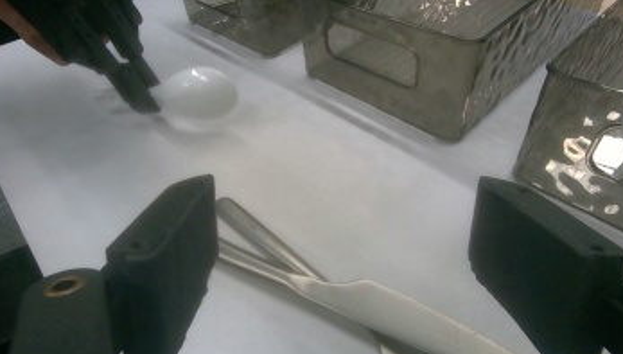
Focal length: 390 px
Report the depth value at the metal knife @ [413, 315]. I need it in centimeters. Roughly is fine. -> It's roughly 18 centimeters from the lens.
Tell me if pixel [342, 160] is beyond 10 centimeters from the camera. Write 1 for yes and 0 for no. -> 1
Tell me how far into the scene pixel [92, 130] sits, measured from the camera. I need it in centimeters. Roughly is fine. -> 32 centimeters.
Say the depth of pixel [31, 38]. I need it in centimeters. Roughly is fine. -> Around 25 centimeters.
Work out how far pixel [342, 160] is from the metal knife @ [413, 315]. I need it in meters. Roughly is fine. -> Around 0.12 meters.
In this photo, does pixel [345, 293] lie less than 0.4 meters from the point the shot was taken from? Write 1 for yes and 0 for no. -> 1
